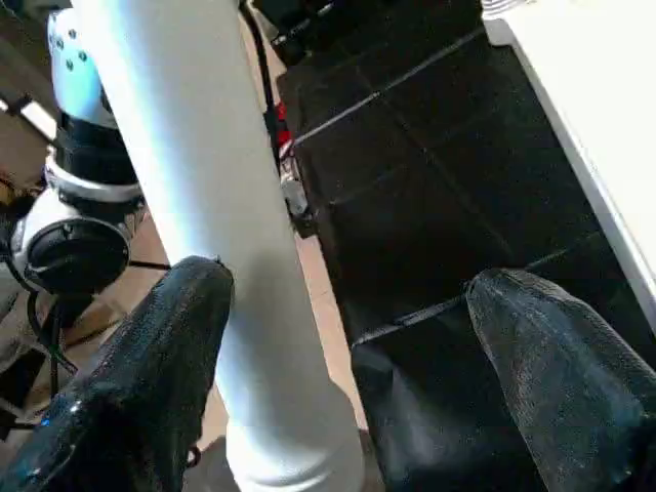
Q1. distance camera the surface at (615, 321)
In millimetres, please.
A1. 211 mm

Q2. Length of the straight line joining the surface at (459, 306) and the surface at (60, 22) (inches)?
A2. 14.1 in

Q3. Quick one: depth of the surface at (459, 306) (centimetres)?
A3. 26.2 cm

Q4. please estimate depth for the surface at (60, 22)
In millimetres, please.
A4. 304 mm

